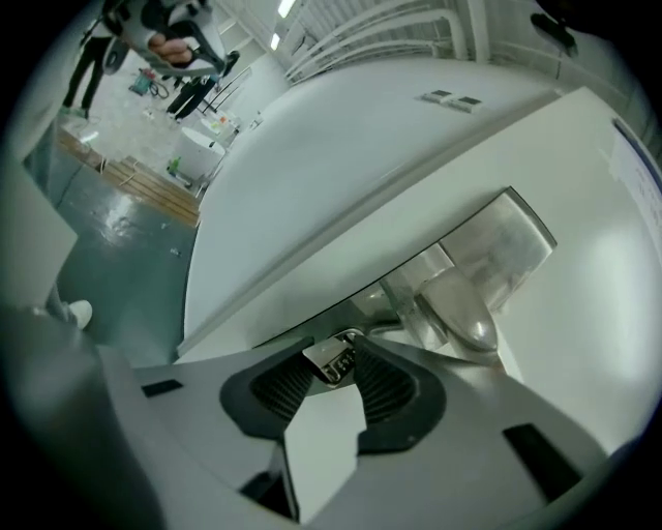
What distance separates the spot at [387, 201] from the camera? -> about 16.8 cm
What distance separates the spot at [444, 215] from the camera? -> about 13.3 cm
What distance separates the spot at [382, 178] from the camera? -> about 35.2 cm
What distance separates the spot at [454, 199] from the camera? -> about 13.2 cm
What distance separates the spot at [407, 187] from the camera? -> about 16.1 cm
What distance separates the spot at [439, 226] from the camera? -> about 13.3 cm
